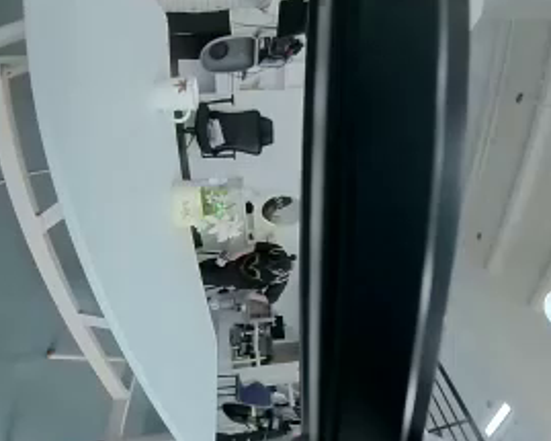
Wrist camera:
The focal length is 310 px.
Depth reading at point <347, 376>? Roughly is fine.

6 centimetres.

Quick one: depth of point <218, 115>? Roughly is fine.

316 centimetres.

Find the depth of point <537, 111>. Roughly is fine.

410 centimetres.

